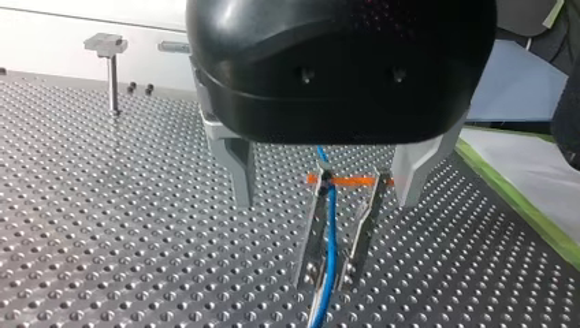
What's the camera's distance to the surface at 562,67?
1135mm
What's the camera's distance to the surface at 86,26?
1115mm
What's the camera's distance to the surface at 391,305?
347mm
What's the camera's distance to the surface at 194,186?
470mm
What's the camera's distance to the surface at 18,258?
331mm
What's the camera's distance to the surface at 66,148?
503mm
